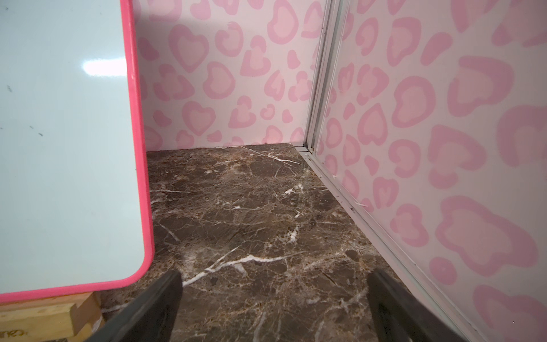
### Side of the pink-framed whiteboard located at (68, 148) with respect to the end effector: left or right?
left

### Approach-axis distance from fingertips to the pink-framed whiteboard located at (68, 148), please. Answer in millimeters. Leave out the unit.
60

